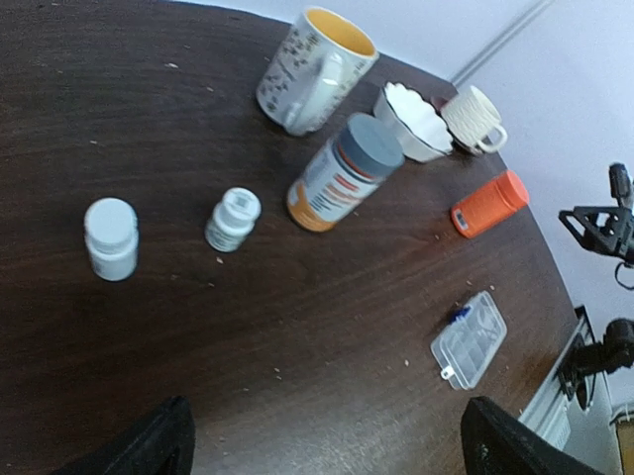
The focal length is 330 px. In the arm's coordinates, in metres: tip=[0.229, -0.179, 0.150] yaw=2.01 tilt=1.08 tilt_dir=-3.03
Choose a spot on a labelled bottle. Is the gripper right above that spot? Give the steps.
Labelled bottle: pixel (358, 158)
Spot straight below the gripper: (221, 421)
Gap right in the picture: about 0.045 m
Gap up in the picture: about 0.170 m
Picture right, in the arm's axes = (cos(yaw), sin(yaw)) = (cos(2.01), sin(2.01)) = (-0.425, 0.905)
Picture up, in the arm's axes = (-sin(yaw), cos(yaw)) = (-0.905, -0.425)
Move = gap right * picture right + gap up * picture up = 0.045 * (-0.425, 0.905) + 0.170 * (-0.905, -0.425) = (-0.173, -0.032) m
Goal = tip + move = (0.229, -0.179) + (-0.173, -0.032) = (0.056, -0.211) m
Distance to move = sqrt((-0.173)^2 + (-0.032)^2) = 0.176 m
Lined up (within 0.02 m)? 0.176 >= 0.02, so no
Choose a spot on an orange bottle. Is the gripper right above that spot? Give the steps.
Orange bottle: pixel (502, 197)
Spot straight below the gripper: (221, 421)
Gap right in the picture: about 0.289 m
Gap up in the picture: about 0.257 m
Picture right, in the arm's axes = (cos(yaw), sin(yaw)) = (cos(2.01), sin(2.01)) = (-0.425, 0.905)
Picture up, in the arm's axes = (-sin(yaw), cos(yaw)) = (-0.905, -0.425)
Move = gap right * picture right + gap up * picture up = 0.289 * (-0.425, 0.905) + 0.257 * (-0.905, -0.425) = (-0.355, 0.152) m
Goal = tip + move = (0.229, -0.179) + (-0.355, 0.152) = (-0.126, -0.027) m
Distance to move = sqrt((-0.355)^2 + 0.152^2) = 0.386 m
Lined up (within 0.02 m)? 0.386 >= 0.02, so no
